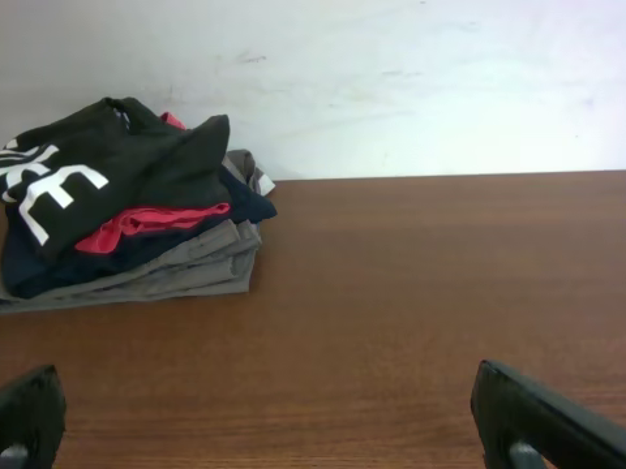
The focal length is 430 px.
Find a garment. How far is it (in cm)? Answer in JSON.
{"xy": [106, 162], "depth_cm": 39.0}
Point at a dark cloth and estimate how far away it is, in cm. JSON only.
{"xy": [33, 275], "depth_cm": 37.4}
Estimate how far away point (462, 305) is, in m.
0.376
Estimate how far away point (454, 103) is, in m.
0.575
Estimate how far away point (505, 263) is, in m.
0.429
